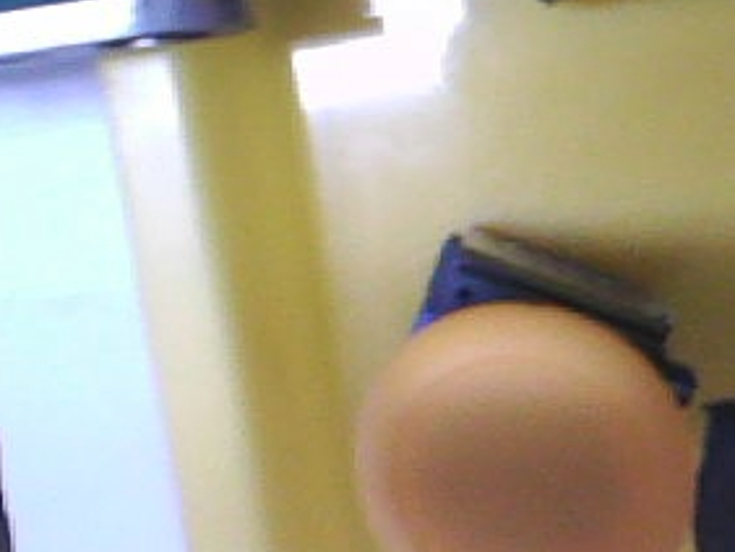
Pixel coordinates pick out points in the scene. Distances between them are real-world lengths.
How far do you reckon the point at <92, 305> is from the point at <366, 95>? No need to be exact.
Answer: 64 millimetres
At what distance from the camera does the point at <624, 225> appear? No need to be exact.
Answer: 217 millimetres
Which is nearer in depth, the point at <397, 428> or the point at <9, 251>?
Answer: The point at <397, 428>
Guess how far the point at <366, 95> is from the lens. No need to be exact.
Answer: 219 millimetres
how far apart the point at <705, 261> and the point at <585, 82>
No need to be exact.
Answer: 36 millimetres
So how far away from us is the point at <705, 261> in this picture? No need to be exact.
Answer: 216 millimetres
